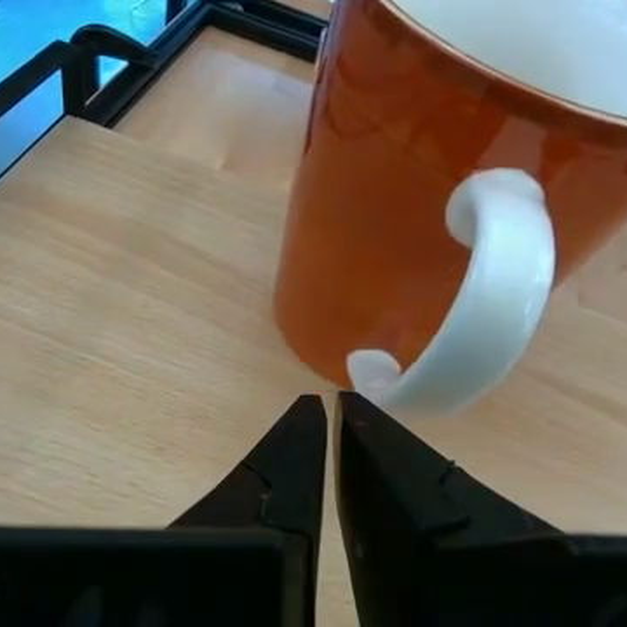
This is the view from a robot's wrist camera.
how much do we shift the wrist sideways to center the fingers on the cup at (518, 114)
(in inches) right 1.2
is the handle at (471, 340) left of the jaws Nope.
